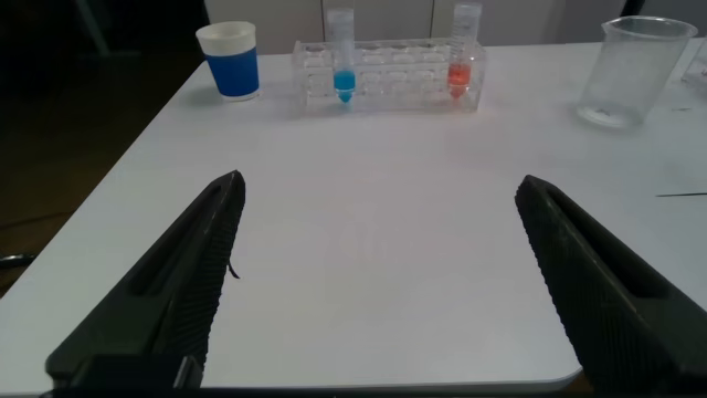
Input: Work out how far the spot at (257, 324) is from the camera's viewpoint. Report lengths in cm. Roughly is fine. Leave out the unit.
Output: 25
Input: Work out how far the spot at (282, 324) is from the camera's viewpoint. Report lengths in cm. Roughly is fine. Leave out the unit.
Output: 25
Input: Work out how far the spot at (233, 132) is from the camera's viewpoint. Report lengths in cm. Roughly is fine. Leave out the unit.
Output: 45
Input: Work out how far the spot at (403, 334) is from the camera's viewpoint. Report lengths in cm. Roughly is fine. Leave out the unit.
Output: 24
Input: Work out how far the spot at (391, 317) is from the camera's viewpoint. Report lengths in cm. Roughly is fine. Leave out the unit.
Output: 25
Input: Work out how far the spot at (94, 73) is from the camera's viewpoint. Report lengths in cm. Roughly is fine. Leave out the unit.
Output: 270
